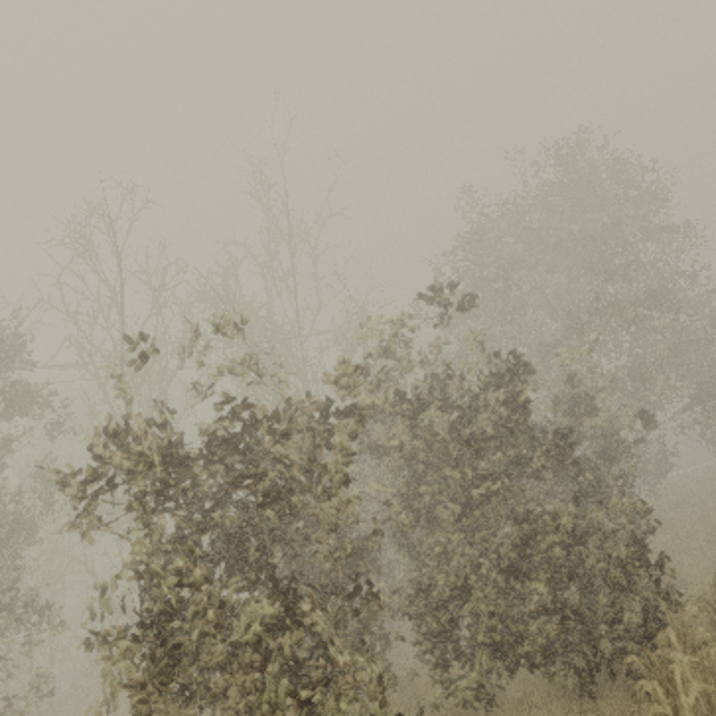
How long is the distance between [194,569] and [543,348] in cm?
1618

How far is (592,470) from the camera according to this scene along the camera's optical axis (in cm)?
1254

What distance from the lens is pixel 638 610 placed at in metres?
9.00

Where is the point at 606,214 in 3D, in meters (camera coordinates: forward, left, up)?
(21.37, -8.78, 5.11)

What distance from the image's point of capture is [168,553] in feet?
21.4

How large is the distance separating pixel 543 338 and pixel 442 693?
13251 mm

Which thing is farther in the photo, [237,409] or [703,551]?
[703,551]

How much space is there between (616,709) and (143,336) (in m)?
7.74

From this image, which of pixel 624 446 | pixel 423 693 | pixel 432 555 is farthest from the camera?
pixel 624 446

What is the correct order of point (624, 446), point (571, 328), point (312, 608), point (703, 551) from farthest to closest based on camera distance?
point (571, 328) → point (703, 551) → point (624, 446) → point (312, 608)

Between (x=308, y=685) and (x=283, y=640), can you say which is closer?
(x=283, y=640)

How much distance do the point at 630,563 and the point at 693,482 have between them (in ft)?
80.4

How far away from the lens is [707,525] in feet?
62.3

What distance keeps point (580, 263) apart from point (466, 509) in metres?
15.8

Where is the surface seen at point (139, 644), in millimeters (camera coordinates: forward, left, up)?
(5902, 1879, -2441)

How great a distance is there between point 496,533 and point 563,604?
1512mm

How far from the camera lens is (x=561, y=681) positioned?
946cm

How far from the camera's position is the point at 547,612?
30.5 ft

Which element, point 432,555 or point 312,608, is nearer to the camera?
point 312,608

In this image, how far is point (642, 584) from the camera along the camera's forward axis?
8995 mm

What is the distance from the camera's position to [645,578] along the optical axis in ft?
29.6

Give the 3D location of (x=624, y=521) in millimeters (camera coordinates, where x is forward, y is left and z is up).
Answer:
(9296, -3884, -2319)

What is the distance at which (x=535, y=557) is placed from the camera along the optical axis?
948 centimetres
